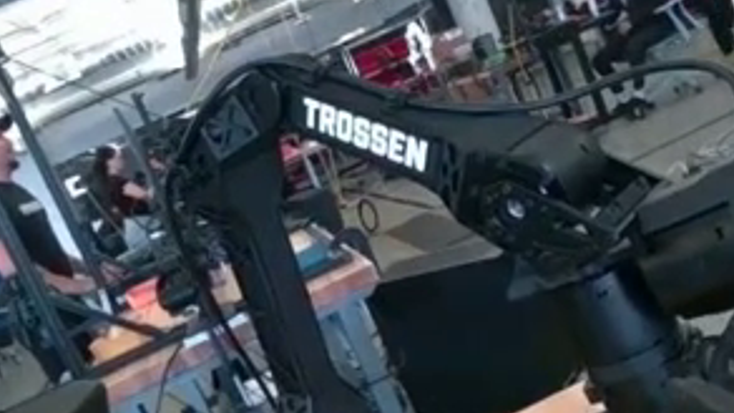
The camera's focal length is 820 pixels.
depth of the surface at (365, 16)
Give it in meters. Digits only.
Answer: 5.258
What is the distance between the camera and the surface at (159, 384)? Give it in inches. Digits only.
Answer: 73.6
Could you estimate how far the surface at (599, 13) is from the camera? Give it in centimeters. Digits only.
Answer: 523.1
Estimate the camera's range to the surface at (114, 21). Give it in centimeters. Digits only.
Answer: 499.6
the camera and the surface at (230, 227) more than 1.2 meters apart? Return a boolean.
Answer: false
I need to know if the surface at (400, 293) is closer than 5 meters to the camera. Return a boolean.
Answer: true
